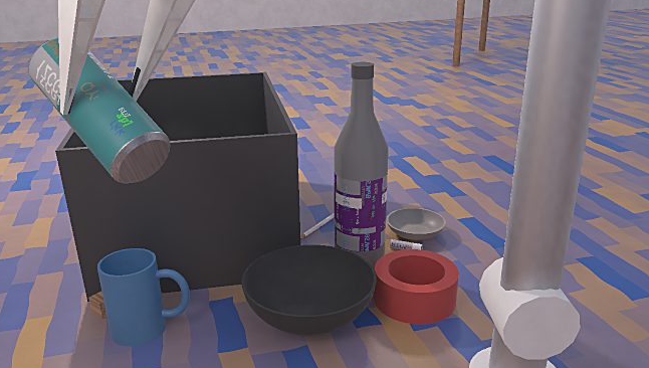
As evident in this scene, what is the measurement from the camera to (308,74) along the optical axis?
7.003 ft

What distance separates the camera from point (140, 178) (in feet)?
1.53

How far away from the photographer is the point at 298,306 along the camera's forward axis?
0.77 m

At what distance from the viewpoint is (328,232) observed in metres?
0.98

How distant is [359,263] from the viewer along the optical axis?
0.78m

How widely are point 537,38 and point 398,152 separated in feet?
2.90

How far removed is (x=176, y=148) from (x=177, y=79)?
0.39 meters

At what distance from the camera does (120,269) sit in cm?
72.7

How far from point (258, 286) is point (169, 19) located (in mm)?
415

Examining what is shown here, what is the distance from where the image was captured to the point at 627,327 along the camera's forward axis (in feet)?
2.39

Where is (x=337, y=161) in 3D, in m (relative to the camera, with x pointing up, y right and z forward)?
(0.031, 0.017, 0.803)

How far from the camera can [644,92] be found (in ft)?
6.04

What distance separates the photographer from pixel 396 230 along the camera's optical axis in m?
0.93

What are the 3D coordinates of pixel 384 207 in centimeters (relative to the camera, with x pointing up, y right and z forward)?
(-3.4, 8.6, 82.8)

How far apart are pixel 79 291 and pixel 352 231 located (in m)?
0.40

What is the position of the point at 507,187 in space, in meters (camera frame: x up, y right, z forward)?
(-0.007, 0.363, 1.147)

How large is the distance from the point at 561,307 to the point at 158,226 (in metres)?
0.51

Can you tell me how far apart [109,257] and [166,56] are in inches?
76.87
